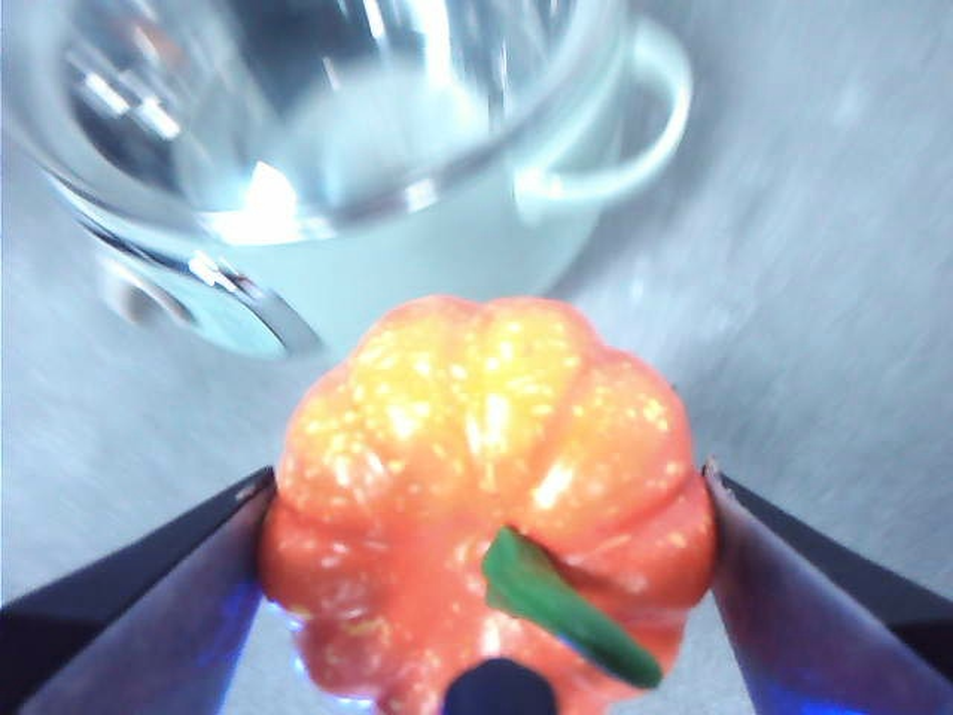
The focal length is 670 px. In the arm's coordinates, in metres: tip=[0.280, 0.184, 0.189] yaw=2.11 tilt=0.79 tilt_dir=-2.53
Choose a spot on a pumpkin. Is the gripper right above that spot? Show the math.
Pumpkin: pixel (484, 499)
Where the gripper would land: (487, 485)
Error right in the picture ≈ 0.002 m
Error up in the picture ≈ -0.009 m
Picture right, in the arm's axes = (cos(yaw), sin(yaw)) = (cos(2.11), sin(2.11)) = (-0.513, 0.858)
Picture up, in the arm's axes = (-sin(yaw), cos(yaw)) = (-0.858, -0.513)
Move = error right × picture right + error up × picture up = 0.002 × (-0.513, 0.858) + (-0.009) × (-0.858, -0.513) = (0.007, 0.006) m
Goal = tip + move = (0.280, 0.184) + (0.007, 0.006) = (0.287, 0.190) m
Distance to move = √(0.007² + 0.006²) = 0.009 m
Lined up (within 0.02 m)? 0.009 < 0.02, so yes
